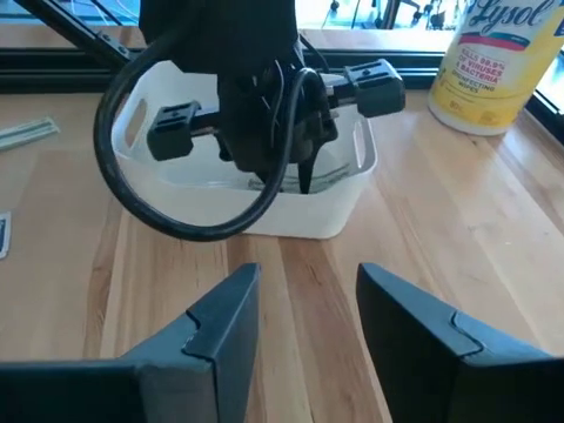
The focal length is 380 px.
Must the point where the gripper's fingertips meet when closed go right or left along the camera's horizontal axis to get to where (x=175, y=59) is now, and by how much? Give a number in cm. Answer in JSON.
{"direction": "left", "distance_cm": 5.7}

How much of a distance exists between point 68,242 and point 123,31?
1.269 ft

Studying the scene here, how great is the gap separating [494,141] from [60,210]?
18.34 inches

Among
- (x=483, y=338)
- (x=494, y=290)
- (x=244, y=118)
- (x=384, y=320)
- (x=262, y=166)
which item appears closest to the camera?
(x=483, y=338)

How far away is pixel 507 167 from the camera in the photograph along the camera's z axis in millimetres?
420

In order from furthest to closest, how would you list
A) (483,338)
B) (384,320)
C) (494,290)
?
1. (494,290)
2. (384,320)
3. (483,338)

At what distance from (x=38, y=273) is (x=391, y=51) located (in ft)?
1.684

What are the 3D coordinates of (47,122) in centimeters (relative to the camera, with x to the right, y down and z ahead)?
(-25.0, -9.4, 40.1)

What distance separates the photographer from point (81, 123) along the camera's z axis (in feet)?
1.334

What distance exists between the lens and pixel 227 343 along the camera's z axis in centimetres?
6.6

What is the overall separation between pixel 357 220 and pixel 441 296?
0.095m

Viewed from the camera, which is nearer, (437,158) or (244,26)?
(244,26)

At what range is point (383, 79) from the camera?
251 millimetres

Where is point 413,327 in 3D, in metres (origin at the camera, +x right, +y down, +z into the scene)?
(0.024, 0.022, 0.071)

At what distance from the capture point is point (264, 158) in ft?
0.729

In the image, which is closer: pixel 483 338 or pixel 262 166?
pixel 483 338

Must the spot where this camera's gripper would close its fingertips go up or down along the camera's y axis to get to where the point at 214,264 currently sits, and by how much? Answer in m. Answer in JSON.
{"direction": "down", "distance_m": 0.023}

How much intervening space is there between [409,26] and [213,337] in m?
3.058

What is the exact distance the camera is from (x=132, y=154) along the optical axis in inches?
13.81

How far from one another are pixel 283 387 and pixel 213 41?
0.205m

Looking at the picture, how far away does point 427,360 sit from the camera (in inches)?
2.63

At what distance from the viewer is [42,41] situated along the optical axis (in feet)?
1.667

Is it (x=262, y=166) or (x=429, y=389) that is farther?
(x=262, y=166)

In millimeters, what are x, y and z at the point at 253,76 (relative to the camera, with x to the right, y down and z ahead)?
(-15, -70, 198)

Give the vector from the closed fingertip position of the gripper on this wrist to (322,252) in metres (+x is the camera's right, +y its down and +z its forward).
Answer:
(0.024, 0.015, 0.210)

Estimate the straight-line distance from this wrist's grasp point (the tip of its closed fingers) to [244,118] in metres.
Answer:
0.122

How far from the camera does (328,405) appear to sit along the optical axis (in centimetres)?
23.9
